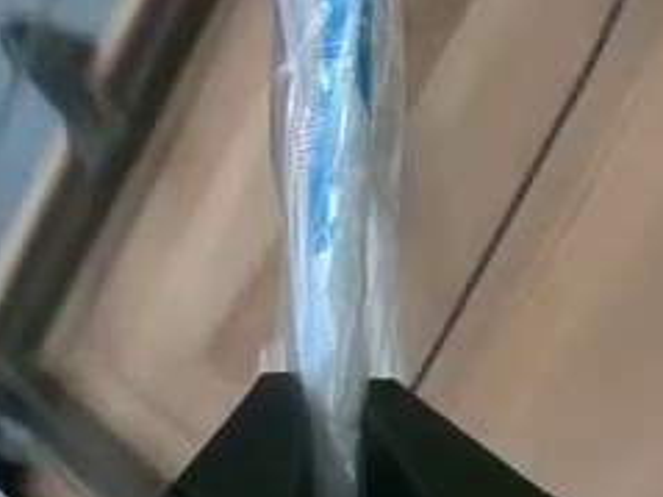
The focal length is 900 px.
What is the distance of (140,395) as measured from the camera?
13.83 inches

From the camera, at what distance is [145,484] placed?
340 mm

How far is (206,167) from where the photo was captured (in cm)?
34.6

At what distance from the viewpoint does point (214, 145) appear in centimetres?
34.4

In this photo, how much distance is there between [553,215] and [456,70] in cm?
5.9

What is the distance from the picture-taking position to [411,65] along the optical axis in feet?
1.036

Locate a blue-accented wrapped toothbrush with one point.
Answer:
[328,137]

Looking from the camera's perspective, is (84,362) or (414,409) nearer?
(414,409)

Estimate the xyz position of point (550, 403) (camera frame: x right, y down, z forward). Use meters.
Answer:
(0.069, 0.049, 0.290)

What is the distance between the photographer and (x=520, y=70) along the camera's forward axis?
30.1cm

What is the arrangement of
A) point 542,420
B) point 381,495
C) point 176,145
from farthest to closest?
point 176,145 > point 542,420 > point 381,495

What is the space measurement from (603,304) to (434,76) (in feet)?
0.308

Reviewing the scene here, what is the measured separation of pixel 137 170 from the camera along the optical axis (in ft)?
1.176

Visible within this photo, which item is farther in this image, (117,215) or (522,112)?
(117,215)

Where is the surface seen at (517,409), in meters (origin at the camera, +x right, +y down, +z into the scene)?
(0.059, 0.052, 0.294)

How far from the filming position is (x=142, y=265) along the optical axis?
0.355 metres
